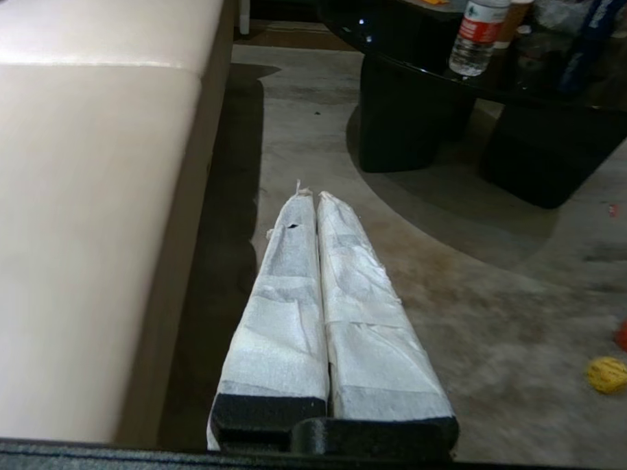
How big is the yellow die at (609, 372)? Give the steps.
Actual span ~ 7.0 cm
Opposite edges: (594, 388), (621, 361)
Span in pixels = sqrt((621 - 594)**2 + (388 - 361)**2) = 38 px
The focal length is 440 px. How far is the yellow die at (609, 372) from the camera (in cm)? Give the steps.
Distance from the camera = focal length * actual span / span in pixels = 440 * 7.0 / 38 = 81.1 cm
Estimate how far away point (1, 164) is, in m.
0.530
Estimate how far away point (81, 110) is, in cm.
64.4
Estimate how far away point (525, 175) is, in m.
1.216
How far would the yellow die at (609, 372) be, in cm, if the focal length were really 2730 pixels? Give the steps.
Distance from the camera = focal length * actual span / span in pixels = 2730 * 7.0 / 38 = 502.9 cm
